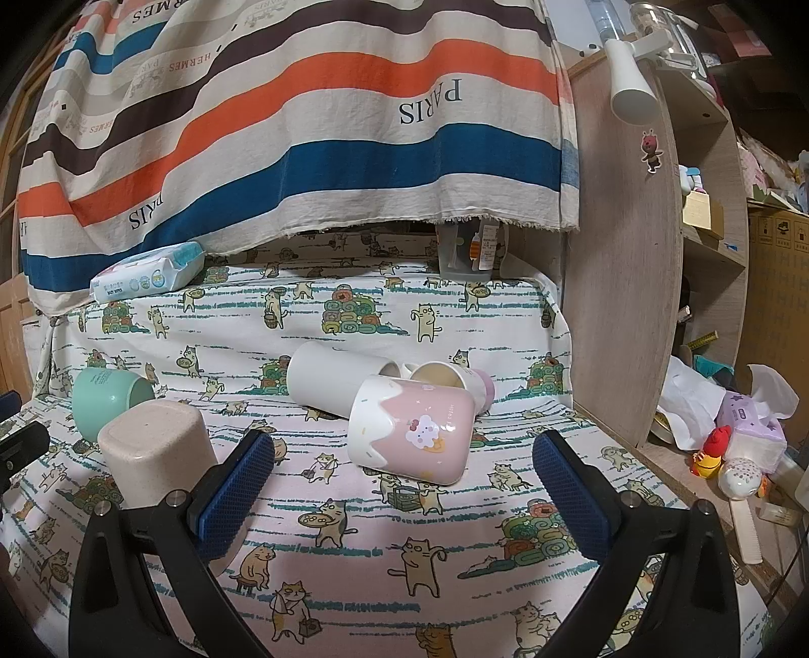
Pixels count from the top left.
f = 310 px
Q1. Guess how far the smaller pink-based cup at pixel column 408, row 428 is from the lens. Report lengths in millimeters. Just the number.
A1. 222

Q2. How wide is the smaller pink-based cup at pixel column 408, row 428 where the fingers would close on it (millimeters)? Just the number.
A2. 93

